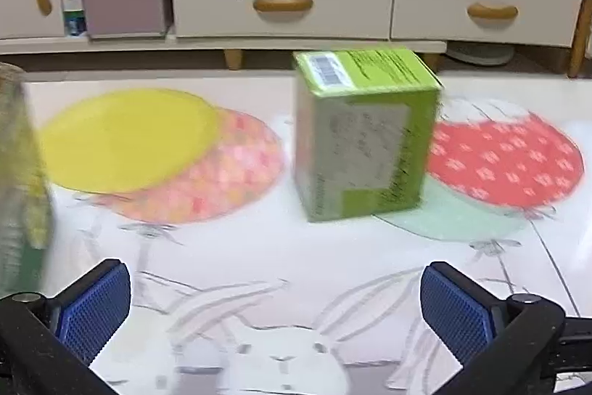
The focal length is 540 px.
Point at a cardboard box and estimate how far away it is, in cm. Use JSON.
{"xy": [366, 109], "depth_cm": 26.2}
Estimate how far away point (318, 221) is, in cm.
29.7
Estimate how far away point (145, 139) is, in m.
0.36
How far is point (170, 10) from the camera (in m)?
1.29
